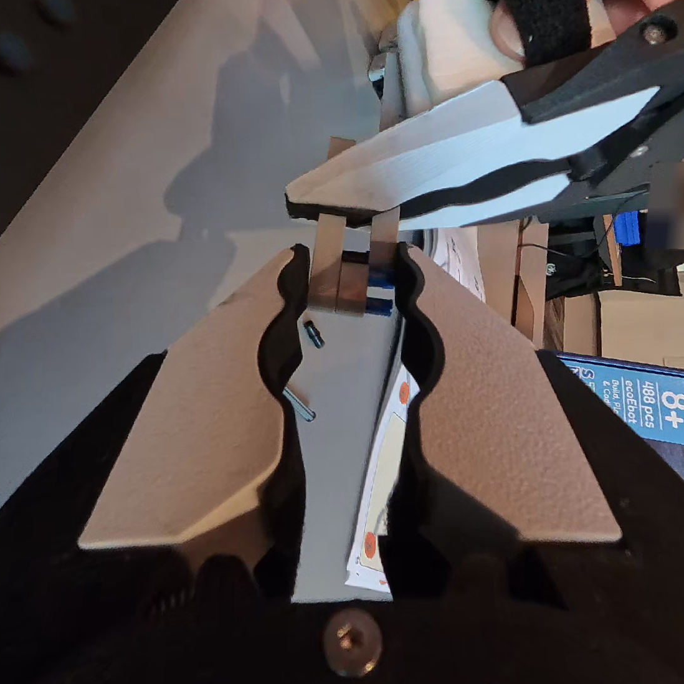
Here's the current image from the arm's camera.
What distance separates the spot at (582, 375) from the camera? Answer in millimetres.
Depth: 434mm.
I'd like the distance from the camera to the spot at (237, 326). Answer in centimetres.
10.2cm, roughly.
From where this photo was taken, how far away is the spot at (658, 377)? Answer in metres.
About 0.425m from the camera.
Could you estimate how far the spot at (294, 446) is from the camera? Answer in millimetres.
Looks like 85mm.
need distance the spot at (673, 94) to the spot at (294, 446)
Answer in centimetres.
approx 13.7cm
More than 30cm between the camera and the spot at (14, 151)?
No.
